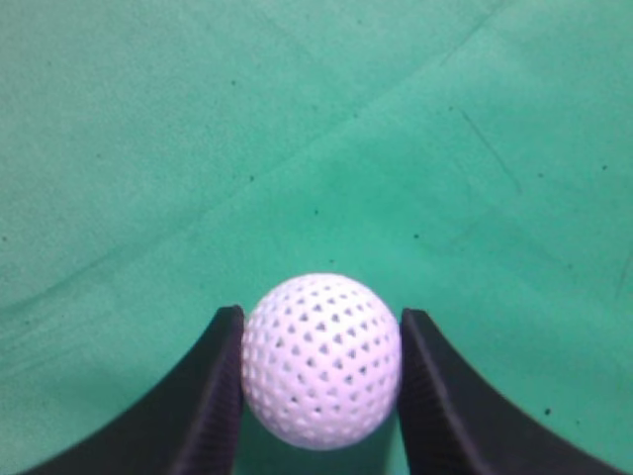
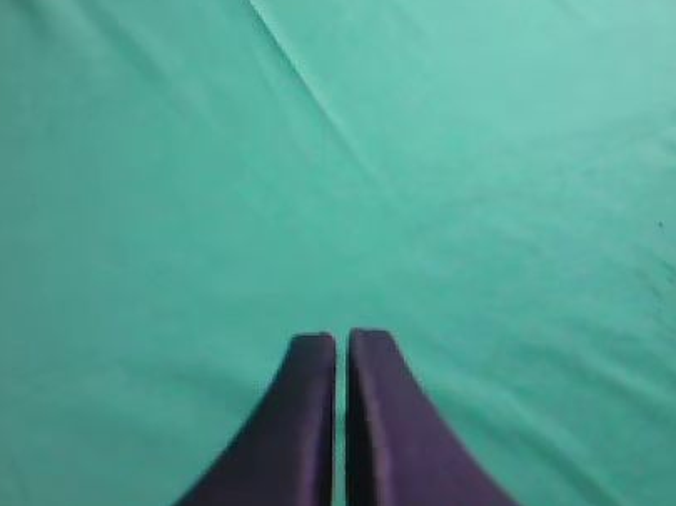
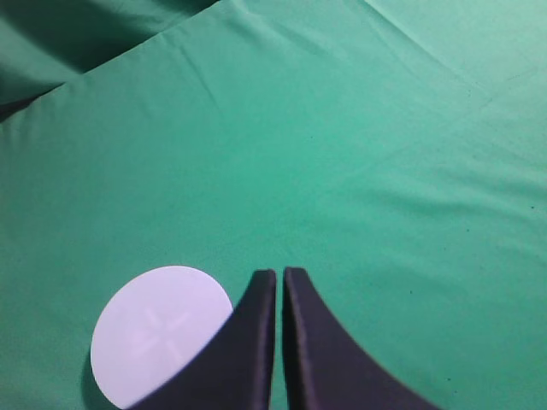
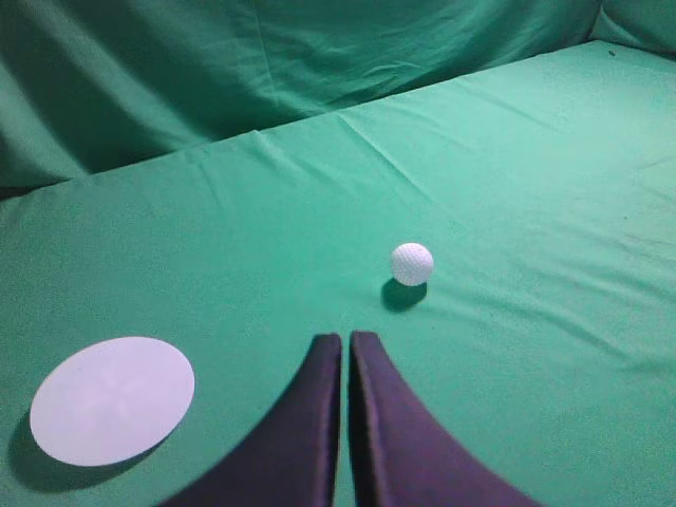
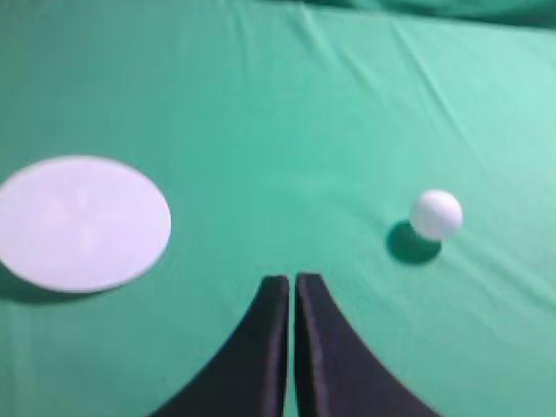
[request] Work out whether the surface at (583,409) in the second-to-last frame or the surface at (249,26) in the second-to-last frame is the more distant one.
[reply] the surface at (249,26) in the second-to-last frame
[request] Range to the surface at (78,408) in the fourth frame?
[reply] 400 millimetres
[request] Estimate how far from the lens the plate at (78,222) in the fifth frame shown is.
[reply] 354 millimetres
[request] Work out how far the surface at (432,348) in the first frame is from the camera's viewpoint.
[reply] 97 millimetres
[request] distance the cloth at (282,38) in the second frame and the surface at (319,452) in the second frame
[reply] 499 millimetres
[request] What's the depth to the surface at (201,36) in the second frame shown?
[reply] 545 millimetres
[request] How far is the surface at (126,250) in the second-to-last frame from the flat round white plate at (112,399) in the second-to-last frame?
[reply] 209 millimetres
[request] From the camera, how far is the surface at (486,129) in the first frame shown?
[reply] 148 millimetres
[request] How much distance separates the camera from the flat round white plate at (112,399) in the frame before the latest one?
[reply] 408 millimetres
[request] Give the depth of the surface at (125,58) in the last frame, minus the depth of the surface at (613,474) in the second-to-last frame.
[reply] 186 millimetres
